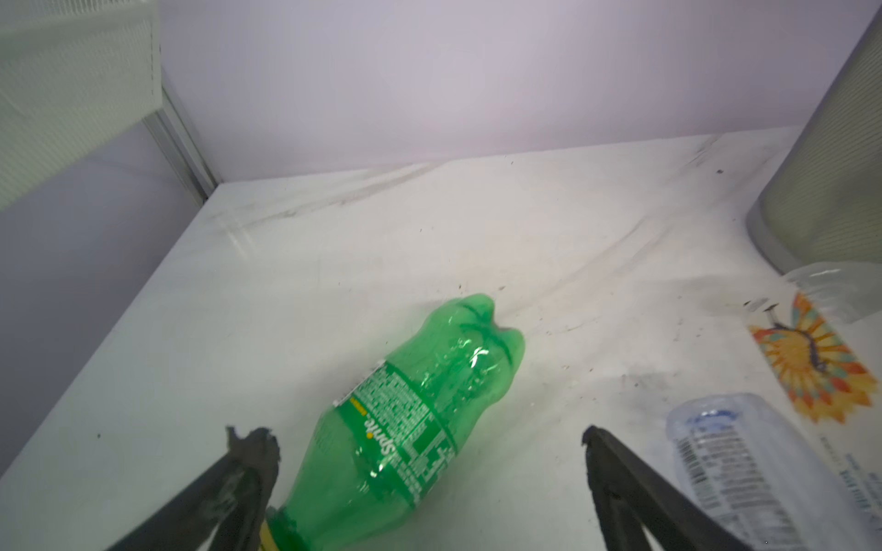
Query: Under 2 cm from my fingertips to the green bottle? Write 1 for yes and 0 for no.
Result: 0
